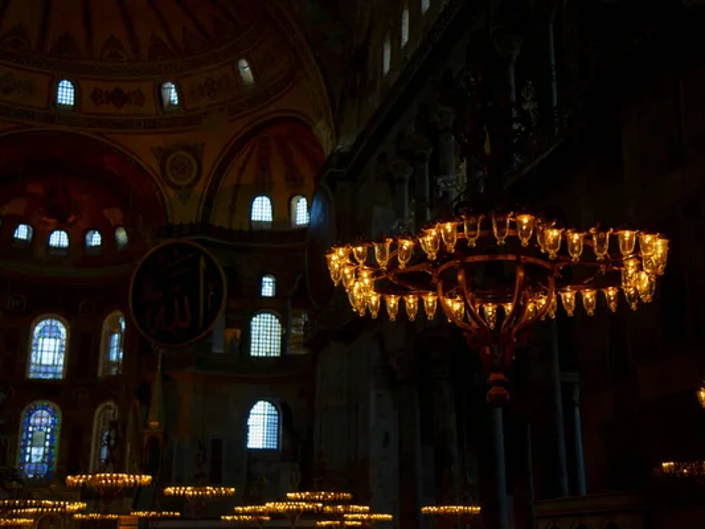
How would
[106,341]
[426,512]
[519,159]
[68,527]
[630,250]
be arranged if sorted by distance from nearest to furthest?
1. [630,250]
2. [519,159]
3. [426,512]
4. [68,527]
5. [106,341]

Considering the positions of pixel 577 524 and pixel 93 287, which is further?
pixel 93 287

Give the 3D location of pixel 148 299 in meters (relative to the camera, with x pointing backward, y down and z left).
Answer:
(-21.72, 0.85, 4.94)

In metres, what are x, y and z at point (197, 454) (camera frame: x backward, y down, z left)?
(-23.34, 4.95, 4.03)

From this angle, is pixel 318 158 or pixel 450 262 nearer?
pixel 450 262

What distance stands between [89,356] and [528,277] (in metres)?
22.4

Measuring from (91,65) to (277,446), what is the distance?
12.0m

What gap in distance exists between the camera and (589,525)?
7.94 meters

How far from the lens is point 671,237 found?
848 cm

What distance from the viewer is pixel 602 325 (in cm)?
1006

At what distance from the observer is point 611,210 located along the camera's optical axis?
1020cm

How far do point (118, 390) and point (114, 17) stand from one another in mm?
10854

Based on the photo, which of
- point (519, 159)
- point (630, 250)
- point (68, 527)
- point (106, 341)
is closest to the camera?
point (630, 250)

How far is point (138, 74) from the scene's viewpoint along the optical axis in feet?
84.2

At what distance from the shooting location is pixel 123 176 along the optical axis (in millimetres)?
26551

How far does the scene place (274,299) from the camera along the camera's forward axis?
26430 millimetres

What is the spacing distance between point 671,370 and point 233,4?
18.3 metres

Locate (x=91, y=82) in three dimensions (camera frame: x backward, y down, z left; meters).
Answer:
(-25.71, -5.21, 7.47)

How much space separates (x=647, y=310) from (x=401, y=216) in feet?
31.7

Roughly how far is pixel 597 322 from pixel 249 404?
1630cm

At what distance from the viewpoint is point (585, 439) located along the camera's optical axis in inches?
382

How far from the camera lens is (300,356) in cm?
2569

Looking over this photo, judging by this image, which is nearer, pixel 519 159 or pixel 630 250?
pixel 630 250
